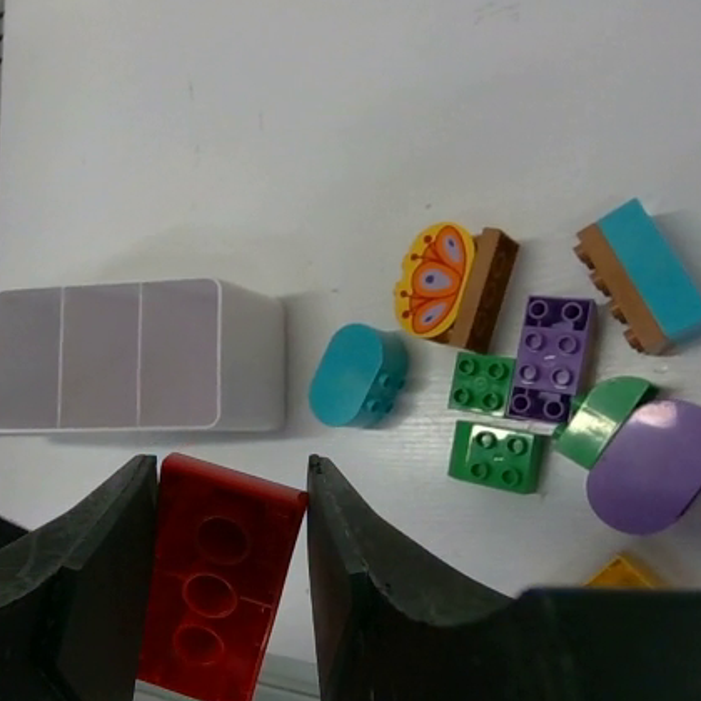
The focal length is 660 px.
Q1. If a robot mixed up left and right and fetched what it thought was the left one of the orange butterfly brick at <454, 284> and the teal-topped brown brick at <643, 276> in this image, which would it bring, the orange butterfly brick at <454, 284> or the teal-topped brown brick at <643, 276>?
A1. the teal-topped brown brick

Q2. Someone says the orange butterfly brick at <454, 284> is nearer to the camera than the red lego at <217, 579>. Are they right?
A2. no

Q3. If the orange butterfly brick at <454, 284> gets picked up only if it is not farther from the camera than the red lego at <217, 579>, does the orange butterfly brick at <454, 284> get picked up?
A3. no

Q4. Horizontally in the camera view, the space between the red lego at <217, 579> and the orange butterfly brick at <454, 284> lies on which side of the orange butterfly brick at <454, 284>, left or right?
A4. left

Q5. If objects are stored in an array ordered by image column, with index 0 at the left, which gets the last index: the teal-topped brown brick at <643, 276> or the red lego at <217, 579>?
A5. the teal-topped brown brick

